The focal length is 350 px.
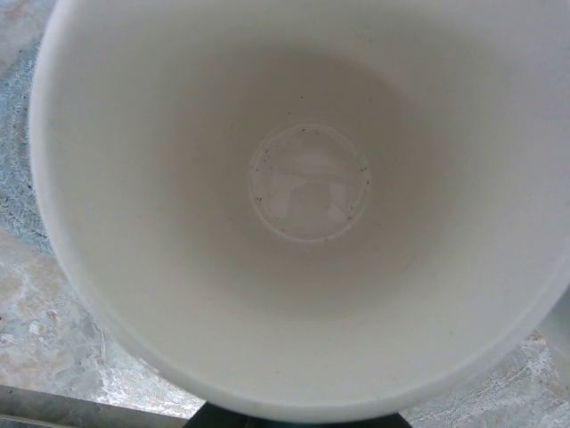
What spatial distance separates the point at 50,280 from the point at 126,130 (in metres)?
0.150

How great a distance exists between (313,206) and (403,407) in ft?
0.344

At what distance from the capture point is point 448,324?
6.1 centimetres

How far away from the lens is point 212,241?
0.094m

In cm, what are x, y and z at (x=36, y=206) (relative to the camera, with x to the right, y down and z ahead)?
(-12.2, -0.4, 16.8)

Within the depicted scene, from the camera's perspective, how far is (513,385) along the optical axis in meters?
0.167

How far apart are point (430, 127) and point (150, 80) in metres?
0.070

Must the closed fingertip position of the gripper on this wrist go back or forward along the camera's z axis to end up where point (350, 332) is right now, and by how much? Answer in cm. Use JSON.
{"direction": "back", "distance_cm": 2.4}

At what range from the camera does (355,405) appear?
52 mm

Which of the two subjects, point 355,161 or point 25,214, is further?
point 25,214

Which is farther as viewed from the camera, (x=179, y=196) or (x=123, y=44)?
(x=179, y=196)

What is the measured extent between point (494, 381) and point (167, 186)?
177 mm

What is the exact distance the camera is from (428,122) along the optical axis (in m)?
0.093

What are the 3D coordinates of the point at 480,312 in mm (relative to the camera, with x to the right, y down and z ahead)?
(32, 16, 58)

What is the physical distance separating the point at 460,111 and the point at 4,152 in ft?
0.647

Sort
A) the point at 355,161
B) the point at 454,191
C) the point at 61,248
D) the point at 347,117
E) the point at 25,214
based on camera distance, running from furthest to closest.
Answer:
1. the point at 25,214
2. the point at 355,161
3. the point at 347,117
4. the point at 454,191
5. the point at 61,248

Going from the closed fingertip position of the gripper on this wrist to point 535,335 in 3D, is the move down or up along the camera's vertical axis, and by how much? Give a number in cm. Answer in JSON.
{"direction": "down", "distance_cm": 2.2}

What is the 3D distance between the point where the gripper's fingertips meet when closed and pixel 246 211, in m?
0.057

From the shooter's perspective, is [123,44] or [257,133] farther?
[257,133]

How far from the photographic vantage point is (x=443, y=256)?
3.06 inches

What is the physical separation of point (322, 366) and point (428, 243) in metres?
0.044

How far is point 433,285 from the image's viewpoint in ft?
0.239

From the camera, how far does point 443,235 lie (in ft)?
0.273

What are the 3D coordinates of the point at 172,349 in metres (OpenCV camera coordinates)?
(-0.018, 0.021, 0.054)

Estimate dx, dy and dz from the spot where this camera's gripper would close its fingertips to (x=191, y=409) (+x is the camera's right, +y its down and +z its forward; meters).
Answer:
(-0.051, 0.065, 0.082)

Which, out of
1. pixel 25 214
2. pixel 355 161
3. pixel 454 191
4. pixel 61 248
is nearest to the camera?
pixel 61 248

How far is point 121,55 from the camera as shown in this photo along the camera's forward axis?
61 millimetres
